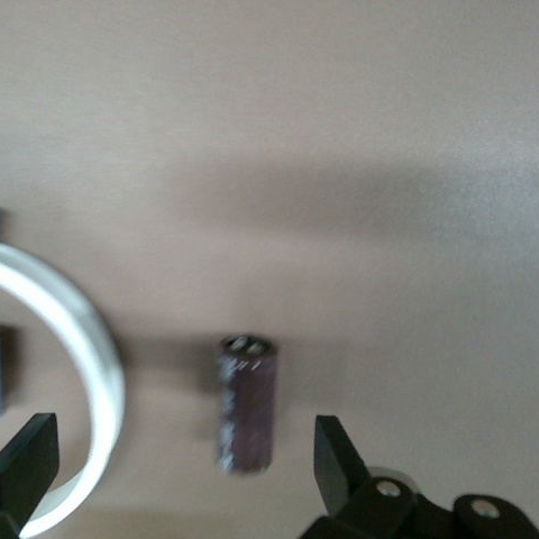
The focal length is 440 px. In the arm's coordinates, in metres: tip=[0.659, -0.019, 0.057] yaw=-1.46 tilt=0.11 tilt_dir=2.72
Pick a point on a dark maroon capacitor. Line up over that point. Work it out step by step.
Dark maroon capacitor: pixel (246, 405)
Spot straight below the gripper: (200, 370)
Gap right in the image: about 0.023 m
Gap up in the image: about -0.008 m
Image right, in the arm's axes = (cos(yaw), sin(yaw)) = (cos(-1.46), sin(-1.46)) = (0.111, -0.994)
Image up, in the arm's axes = (-sin(yaw), cos(yaw)) = (0.994, 0.111)
Move = gap right * image right + gap up * image up = 0.023 * (0.111, -0.994) + (-0.008) * (0.994, 0.111) = (-0.005, -0.024) m
New position = tip + move = (0.659, -0.019) + (-0.005, -0.024) = (0.654, -0.043) m
Length of the move = sqrt((-0.005)^2 + (-0.024)^2) = 0.025 m
Lined up already (within 0.02 m)? 0.025 >= 0.02, so no
